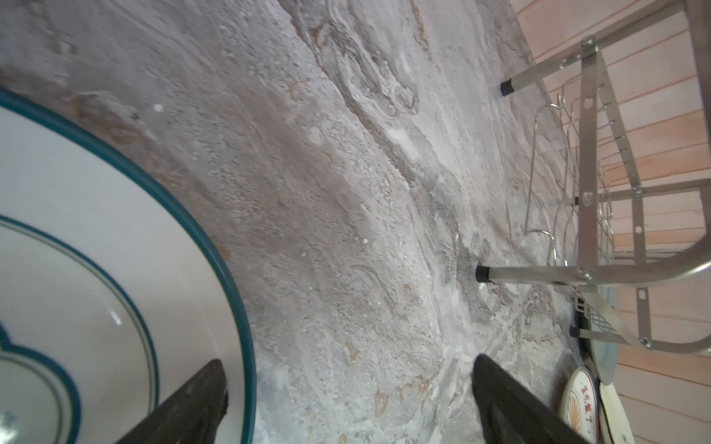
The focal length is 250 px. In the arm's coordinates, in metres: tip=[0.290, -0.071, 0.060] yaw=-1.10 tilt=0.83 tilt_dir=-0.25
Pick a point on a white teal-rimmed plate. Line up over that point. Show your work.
White teal-rimmed plate: at (96, 249)
Spot straight below the gripper: (291, 340)
Gap right in the picture ≈ -0.078 m
Gap up in the picture ≈ 0.044 m
Picture right, in the arm's axes = (cos(yaw), sin(yaw)) = (cos(-1.10), sin(-1.10)) = (0.454, -0.891)
Picture up, in the arm's axes = (-sin(yaw), cos(yaw)) = (0.891, 0.454)
Move = gap right × picture right + gap up × picture up = -0.078 × (0.454, -0.891) + 0.044 × (0.891, 0.454) = (0.004, 0.089) m
Goal = tip + move = (0.290, -0.071) + (0.004, 0.089) = (0.294, 0.018) m
Length of the move = √(0.004² + 0.089²) = 0.089 m
Lined up already (within 0.02 m)? 0.089 ≥ 0.02, so no
